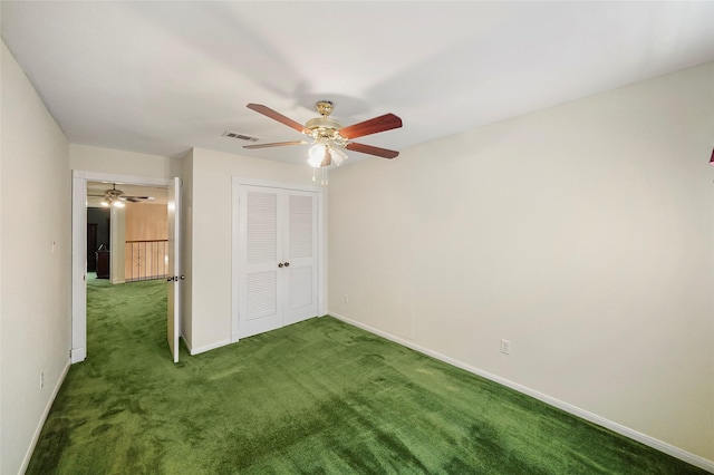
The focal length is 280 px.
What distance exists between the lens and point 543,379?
240 cm

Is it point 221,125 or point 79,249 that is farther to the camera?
point 79,249

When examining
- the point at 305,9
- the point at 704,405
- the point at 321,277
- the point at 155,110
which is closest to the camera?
the point at 305,9

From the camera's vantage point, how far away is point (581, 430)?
2057mm

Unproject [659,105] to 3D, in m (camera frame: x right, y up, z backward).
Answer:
(2.02, 0.88, -1.87)

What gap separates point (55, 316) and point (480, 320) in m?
3.92

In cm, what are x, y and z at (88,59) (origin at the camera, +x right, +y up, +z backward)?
(-156, 103, -163)

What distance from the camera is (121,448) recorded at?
187 centimetres

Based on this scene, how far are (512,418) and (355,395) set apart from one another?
1263 millimetres

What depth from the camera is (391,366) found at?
3006 millimetres

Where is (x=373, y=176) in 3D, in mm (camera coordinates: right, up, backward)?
(223, 839, -3867)

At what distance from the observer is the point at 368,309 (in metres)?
4.00

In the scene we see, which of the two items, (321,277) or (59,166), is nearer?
(59,166)

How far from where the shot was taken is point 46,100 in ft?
6.98

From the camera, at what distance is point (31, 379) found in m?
1.86

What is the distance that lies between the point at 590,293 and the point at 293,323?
11.8 feet

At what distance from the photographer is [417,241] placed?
11.0ft

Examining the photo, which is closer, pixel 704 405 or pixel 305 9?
pixel 305 9

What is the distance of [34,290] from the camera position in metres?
1.90

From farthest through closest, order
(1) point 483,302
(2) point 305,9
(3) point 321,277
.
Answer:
(3) point 321,277
(1) point 483,302
(2) point 305,9

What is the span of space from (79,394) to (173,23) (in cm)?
311

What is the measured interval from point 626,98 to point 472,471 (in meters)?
2.72

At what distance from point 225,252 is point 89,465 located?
2.21 meters
